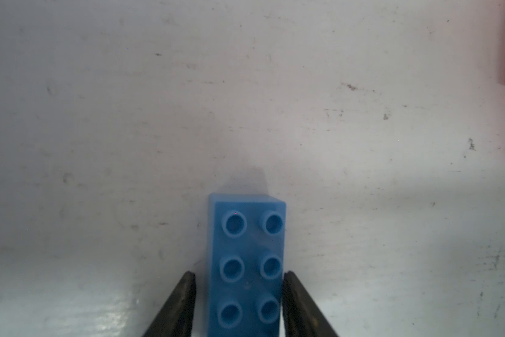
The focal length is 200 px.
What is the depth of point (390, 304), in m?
0.125
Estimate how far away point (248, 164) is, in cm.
10.3
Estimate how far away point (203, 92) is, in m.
0.097
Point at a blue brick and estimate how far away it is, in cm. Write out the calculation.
Position in the image: (246, 218)
Endpoints: (207, 272), (282, 275)
Apparent size = sqrt((282 - 207)^2 + (275 - 272)^2) = 75 px
Physical size: about 3.1 cm
Distance from the camera = focal length * physical size / apparent size = 200 * 3.1 / 75 = 8.3 cm
